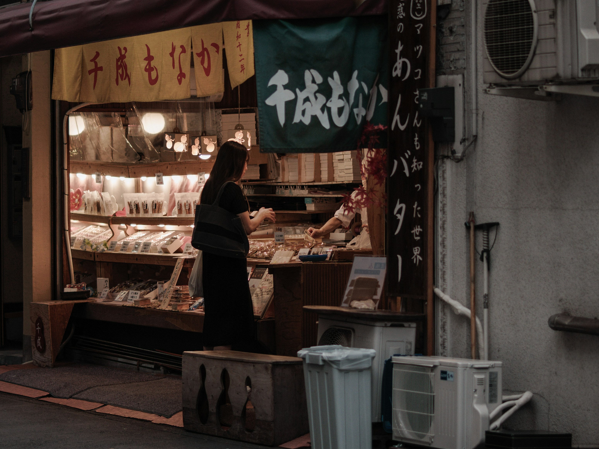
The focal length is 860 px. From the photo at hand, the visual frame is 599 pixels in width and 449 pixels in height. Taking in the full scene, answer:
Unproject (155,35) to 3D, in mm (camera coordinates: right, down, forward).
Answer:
(-1678, -2199, 9952)

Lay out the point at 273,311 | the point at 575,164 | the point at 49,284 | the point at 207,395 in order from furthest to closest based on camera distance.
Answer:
the point at 49,284, the point at 273,311, the point at 207,395, the point at 575,164

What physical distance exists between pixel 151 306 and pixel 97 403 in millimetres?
1748

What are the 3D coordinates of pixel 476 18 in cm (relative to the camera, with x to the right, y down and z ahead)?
(144, -168, 697)

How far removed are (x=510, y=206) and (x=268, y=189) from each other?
568cm

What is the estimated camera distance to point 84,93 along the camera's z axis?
35.1 ft

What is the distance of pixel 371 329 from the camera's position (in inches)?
279

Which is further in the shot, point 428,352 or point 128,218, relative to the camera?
point 128,218

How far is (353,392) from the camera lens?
6.54 meters

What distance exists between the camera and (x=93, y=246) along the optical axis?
39.2ft

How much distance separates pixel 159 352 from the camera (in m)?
10.4

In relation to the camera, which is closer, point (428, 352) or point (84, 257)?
point (428, 352)

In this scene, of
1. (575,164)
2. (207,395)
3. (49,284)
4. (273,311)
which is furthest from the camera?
(49,284)

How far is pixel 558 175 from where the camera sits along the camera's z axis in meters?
6.54

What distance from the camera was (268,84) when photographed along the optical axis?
7.29 metres

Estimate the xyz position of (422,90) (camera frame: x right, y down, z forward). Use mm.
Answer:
(1011, -1101, 7035)

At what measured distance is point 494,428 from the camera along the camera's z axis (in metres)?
6.38

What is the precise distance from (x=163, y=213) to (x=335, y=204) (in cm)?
238

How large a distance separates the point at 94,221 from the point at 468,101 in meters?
6.97

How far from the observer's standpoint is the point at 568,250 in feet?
21.2

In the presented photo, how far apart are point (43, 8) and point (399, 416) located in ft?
18.2

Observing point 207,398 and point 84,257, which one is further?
point 84,257

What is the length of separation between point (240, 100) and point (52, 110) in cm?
254
